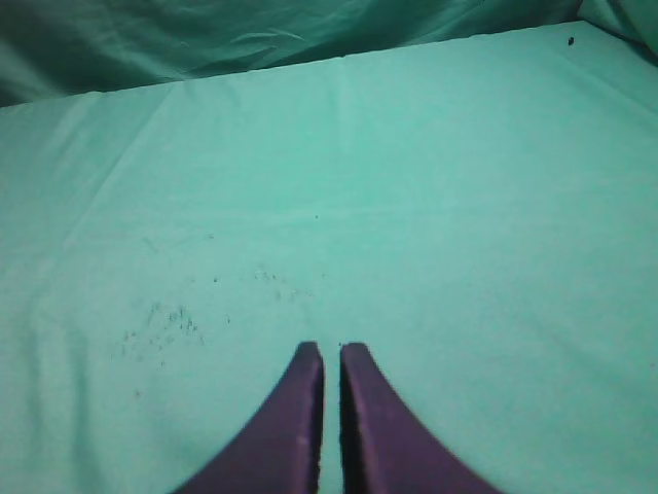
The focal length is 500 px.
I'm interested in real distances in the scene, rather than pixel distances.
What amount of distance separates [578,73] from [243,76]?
400mm

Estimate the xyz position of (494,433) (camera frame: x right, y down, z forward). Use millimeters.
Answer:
(77, 96, 239)

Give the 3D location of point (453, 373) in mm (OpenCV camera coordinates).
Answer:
(65, 76, 268)

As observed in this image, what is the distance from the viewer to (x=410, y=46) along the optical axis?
64.4 centimetres

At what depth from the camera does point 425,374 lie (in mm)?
271

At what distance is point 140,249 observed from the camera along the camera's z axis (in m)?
0.407

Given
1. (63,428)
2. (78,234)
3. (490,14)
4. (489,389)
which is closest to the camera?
(489,389)

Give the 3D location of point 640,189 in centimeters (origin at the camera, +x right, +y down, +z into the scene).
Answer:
(21.4, -2.7, 35.3)

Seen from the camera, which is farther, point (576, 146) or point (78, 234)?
point (78, 234)

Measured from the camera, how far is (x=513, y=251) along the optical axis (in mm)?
329

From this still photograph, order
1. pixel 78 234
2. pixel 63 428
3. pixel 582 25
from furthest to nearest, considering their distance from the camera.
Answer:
pixel 582 25
pixel 78 234
pixel 63 428

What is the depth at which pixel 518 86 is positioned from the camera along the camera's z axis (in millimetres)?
507

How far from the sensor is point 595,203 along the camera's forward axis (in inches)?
13.82

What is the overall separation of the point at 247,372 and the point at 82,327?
133 mm

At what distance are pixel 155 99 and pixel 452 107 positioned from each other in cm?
38.7

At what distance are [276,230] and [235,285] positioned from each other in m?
0.062

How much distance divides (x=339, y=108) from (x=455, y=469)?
0.501m

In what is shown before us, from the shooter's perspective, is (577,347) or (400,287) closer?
(577,347)

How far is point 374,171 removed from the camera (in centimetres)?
43.5

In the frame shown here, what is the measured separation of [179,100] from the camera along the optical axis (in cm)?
64.6

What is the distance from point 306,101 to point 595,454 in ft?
1.472

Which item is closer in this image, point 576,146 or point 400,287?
point 400,287

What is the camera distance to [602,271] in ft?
0.996
